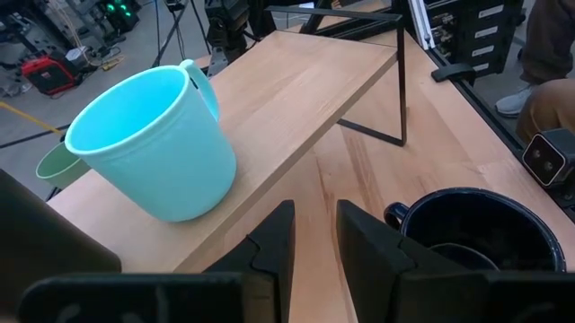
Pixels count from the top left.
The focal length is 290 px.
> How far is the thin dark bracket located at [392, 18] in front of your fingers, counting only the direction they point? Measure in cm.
Estimated 21.1 centimetres.
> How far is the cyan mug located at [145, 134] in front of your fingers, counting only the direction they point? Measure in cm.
Estimated 5.8 centimetres.
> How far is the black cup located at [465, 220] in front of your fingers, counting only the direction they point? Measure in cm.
Estimated 13.2 centimetres.
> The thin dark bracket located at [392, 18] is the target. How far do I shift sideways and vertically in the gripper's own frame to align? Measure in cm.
You'd move 8.7 centimetres right and 9.3 centimetres up.
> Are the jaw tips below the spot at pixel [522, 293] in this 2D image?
No.
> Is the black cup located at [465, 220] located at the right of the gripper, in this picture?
yes
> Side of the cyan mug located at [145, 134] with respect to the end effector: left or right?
Should be left.
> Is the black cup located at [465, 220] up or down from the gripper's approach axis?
The gripper should go down.
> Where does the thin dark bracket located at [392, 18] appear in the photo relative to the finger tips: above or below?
In the photo, the thin dark bracket located at [392, 18] is above the finger tips.
